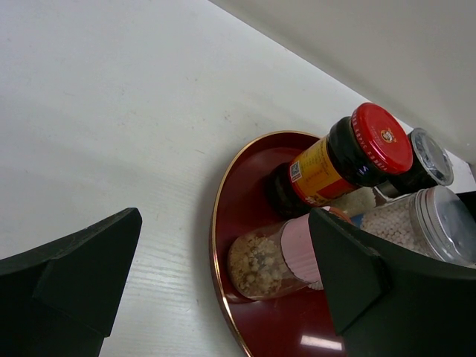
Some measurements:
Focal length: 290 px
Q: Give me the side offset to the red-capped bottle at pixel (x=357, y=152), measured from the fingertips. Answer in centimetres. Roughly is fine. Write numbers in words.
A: right: ten centimetres
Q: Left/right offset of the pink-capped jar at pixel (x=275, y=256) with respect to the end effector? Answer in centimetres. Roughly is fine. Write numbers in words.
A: right: four centimetres
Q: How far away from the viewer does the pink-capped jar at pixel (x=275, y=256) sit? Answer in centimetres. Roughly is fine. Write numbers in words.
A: twenty-two centimetres
